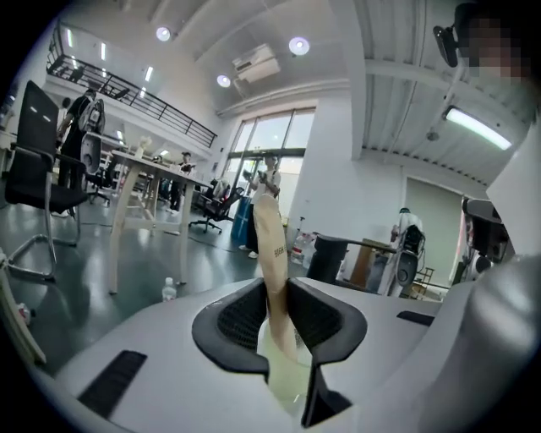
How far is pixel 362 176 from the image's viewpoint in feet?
7.380

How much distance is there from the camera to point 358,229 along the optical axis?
221.3 cm

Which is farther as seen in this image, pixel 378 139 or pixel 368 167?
pixel 368 167

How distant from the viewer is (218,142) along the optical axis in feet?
14.618

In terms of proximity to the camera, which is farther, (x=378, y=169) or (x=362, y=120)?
(x=378, y=169)

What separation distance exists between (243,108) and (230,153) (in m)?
1.817

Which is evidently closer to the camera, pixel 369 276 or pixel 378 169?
pixel 369 276

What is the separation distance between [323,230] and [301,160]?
6.039 feet

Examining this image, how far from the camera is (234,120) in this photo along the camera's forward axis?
424.6cm

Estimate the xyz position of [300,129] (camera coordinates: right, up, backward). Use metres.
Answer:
(0.774, 2.459, -3.216)

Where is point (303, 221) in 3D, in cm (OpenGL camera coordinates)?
(64.9, -11.8, -275.6)

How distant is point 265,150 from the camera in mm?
3584

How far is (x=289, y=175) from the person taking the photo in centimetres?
320.2

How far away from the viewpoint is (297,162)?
3.127 m

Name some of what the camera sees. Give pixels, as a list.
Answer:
- toothbrush (268, 238)
- cup (284, 377)

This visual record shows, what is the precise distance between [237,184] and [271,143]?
170.0 cm

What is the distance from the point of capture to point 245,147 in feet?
13.253

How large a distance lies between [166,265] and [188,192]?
785mm
